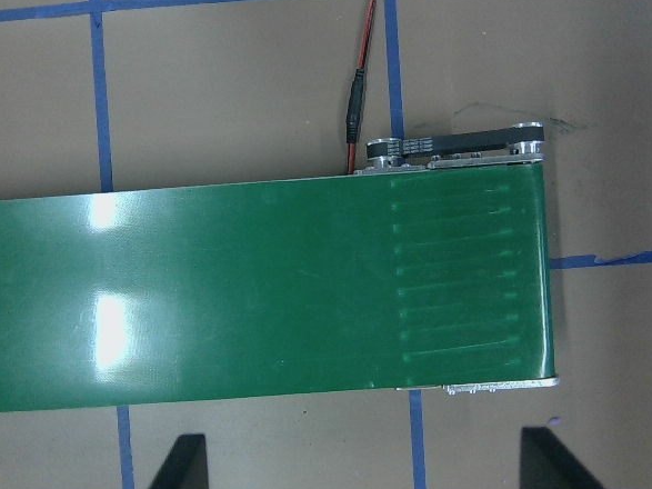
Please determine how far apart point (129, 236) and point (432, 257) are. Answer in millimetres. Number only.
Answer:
212
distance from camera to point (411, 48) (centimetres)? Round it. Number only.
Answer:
42
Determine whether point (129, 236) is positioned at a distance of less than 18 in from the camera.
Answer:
yes
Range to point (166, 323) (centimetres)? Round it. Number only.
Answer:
36
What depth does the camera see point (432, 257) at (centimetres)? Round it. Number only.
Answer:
36
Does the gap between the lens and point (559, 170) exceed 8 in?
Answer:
yes
